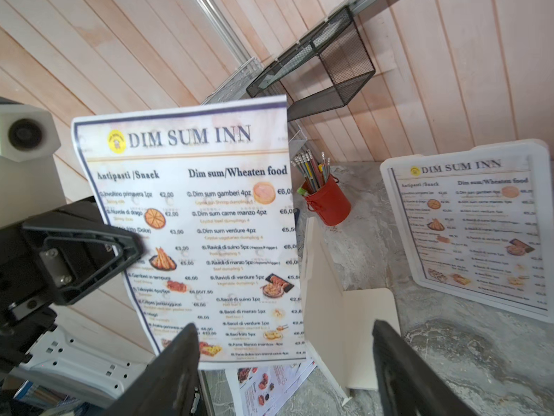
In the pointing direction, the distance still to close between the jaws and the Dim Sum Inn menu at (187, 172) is 0.072 m.
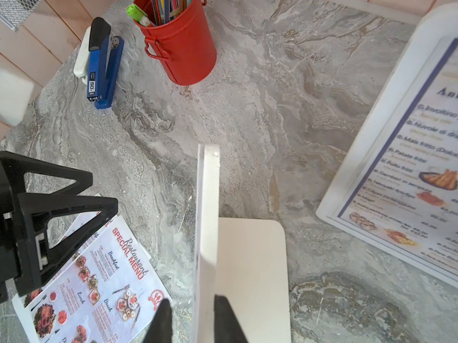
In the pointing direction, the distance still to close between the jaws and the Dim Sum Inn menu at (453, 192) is 0.093 m.
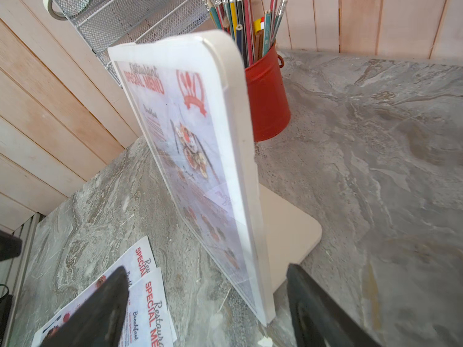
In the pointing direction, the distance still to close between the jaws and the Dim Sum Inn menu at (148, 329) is 0.066 m.
